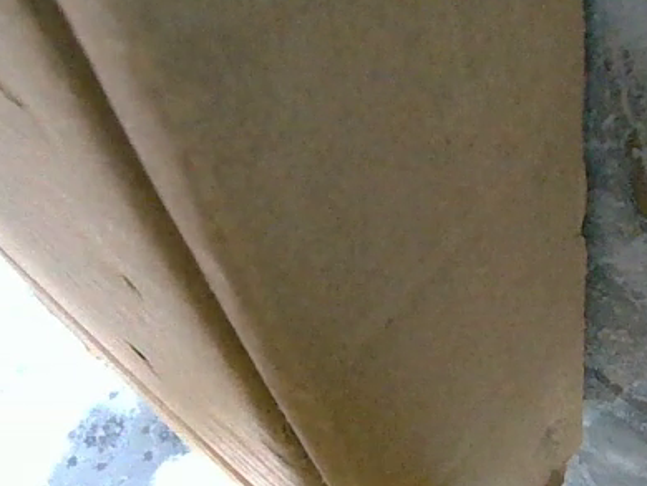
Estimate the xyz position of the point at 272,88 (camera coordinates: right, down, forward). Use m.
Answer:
(-0.004, -0.011, 0.049)

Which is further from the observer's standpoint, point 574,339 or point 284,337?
point 574,339

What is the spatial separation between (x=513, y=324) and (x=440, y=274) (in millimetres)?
23

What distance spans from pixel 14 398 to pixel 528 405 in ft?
2.501

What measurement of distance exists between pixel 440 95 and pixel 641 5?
0.027 m

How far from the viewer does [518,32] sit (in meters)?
0.067

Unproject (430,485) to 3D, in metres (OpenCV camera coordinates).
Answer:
(0.015, 0.034, 0.088)

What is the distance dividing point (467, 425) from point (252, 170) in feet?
0.187

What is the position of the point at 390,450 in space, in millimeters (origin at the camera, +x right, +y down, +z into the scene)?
(8, 25, 77)

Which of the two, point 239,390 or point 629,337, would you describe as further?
point 629,337

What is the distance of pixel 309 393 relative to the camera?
63mm

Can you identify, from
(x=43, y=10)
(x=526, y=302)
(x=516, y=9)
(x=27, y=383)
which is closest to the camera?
(x=43, y=10)

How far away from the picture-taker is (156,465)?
31.67 inches

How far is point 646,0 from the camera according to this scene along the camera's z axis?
0.069 meters

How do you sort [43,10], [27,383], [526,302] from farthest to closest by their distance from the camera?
1. [27,383]
2. [526,302]
3. [43,10]

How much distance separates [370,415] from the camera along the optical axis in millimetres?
71

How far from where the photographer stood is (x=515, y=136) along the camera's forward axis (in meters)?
0.073

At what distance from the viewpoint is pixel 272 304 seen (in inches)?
2.19

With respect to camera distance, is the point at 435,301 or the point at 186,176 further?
the point at 435,301

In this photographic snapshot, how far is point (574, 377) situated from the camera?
0.379 feet

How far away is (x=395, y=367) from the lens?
7.1 cm

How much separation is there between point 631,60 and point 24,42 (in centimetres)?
6.3

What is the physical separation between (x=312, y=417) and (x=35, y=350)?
774 millimetres
